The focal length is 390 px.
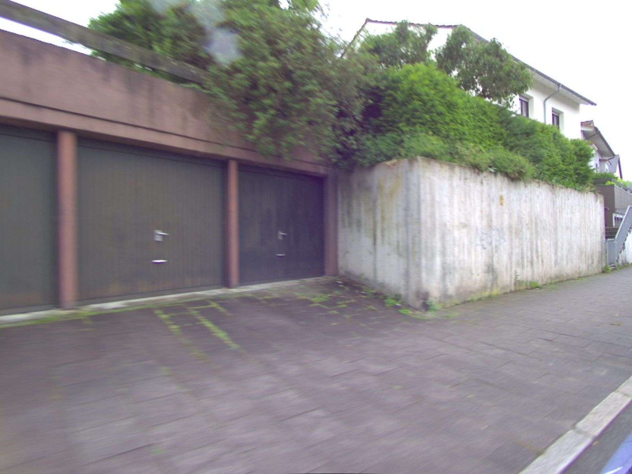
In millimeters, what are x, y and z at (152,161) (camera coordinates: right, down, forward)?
(-2546, -1138, 6257)

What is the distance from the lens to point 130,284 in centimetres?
601

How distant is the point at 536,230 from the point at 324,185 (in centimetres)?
553

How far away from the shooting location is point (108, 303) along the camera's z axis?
18.6ft

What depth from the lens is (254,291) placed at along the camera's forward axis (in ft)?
22.5

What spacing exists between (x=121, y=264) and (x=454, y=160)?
6.30 meters

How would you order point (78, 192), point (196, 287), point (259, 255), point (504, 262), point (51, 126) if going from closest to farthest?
1. point (51, 126)
2. point (78, 192)
3. point (196, 287)
4. point (259, 255)
5. point (504, 262)

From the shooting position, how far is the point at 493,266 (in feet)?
27.3

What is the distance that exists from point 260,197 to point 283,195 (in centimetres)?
64

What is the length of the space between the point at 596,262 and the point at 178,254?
43.3ft

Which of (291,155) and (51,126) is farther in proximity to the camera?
(291,155)

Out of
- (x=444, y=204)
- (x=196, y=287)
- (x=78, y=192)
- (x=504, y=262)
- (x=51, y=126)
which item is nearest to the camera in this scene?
(x=51, y=126)

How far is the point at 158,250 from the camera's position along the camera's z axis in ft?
20.7

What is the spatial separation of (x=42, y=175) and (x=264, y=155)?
329cm

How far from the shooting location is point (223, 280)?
719cm

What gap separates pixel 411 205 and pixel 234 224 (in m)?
3.20

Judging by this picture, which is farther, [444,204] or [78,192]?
[444,204]

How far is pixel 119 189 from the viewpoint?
19.3 feet

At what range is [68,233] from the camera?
523cm

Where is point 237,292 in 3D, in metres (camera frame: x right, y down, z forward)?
(-1.32, 0.91, 6.76)

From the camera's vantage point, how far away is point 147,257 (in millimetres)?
6163

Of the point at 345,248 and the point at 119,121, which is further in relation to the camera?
the point at 345,248

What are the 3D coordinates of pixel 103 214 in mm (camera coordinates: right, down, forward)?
(-3015, -313, 5737)
